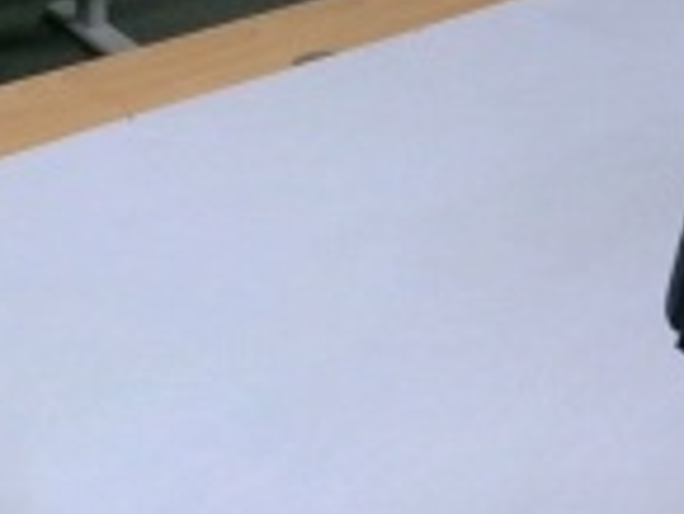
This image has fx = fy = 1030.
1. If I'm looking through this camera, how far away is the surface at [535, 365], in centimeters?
39.3 centimeters
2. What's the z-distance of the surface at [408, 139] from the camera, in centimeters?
51.7 centimeters
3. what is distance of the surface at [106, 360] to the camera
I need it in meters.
0.363 meters
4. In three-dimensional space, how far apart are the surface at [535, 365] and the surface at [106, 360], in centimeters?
15.4 centimeters
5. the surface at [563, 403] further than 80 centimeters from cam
nope
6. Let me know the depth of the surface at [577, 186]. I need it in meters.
0.498 meters
